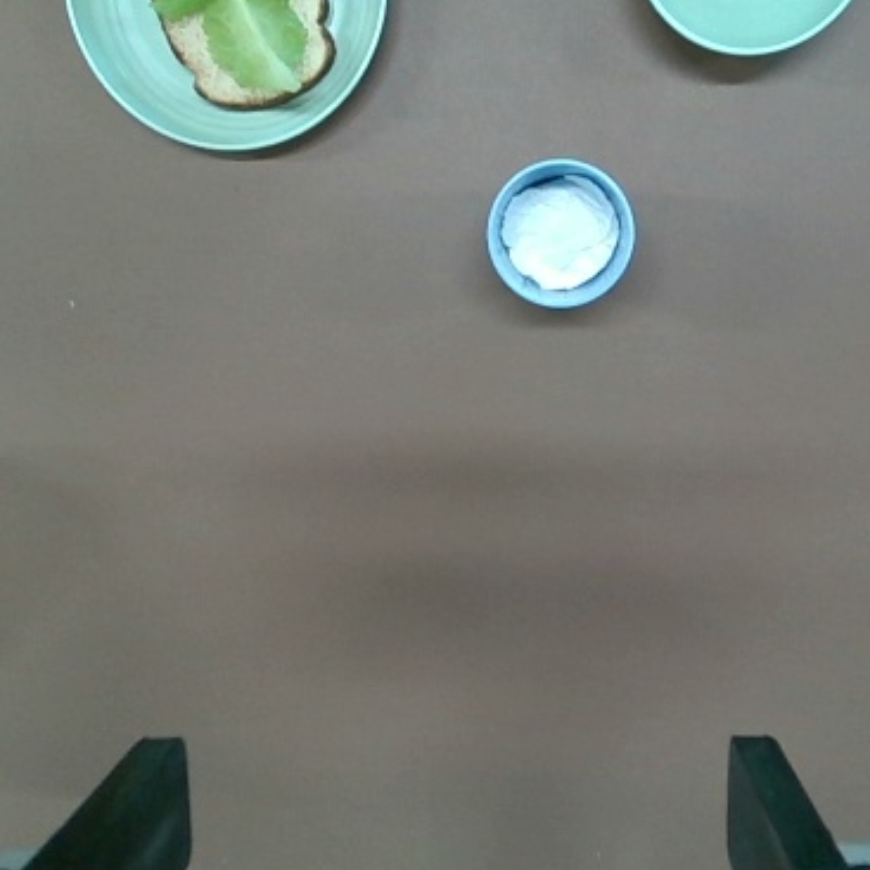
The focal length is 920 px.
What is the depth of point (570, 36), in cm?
57.3
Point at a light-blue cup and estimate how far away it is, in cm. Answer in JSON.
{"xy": [551, 169], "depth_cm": 51.8}
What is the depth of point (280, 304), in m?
0.612
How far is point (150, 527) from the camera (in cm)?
64.5
